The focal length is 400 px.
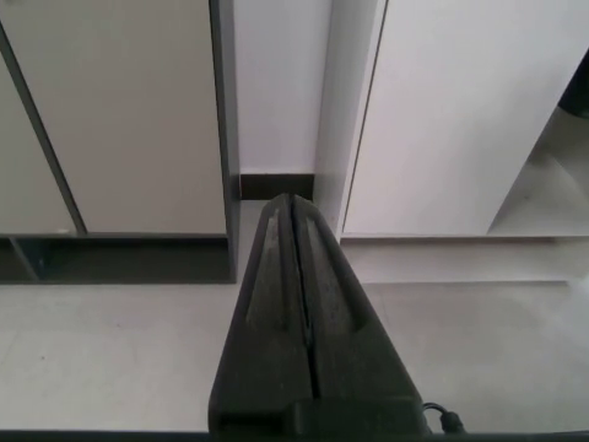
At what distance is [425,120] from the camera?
50.8 centimetres

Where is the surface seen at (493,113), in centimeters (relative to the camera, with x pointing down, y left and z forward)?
(-12.9, -23.8, 50.9)

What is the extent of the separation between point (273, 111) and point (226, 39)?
0.290 m

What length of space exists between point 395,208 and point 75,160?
0.448 meters

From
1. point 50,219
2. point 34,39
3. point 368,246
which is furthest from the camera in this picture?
point 368,246

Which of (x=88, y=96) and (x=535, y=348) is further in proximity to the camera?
(x=535, y=348)

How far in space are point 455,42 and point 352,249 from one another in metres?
0.397

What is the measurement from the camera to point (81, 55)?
42.1cm

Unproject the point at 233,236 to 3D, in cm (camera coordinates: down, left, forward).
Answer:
(2.4, 9.5, 61.9)

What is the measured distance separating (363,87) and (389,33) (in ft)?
0.200

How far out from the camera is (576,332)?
27.72 inches

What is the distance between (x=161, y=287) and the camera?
0.693 meters

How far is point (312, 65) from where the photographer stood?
2.325 ft

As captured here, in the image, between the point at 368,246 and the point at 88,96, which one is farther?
the point at 368,246

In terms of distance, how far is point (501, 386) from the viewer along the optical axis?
62.5 cm

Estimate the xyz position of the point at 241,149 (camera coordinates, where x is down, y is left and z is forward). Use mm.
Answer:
(-143, 109, 809)

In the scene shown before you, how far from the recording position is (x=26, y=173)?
0.515m

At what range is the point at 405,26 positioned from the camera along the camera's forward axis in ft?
1.415

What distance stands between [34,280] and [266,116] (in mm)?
511

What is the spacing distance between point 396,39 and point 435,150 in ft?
0.520

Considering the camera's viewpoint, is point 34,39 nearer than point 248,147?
Yes

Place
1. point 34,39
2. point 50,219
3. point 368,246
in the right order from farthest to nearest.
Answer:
point 368,246 → point 50,219 → point 34,39

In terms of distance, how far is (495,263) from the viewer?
0.763 meters
